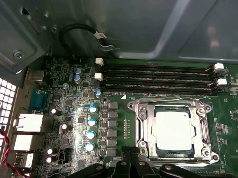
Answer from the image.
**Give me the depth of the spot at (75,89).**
Looks like 18.2 cm.

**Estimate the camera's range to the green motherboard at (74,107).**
Around 17.5 cm.

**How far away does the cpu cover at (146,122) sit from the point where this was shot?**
Roughly 16.7 cm from the viewpoint.

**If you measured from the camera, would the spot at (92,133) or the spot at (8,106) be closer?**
Should be the spot at (8,106).

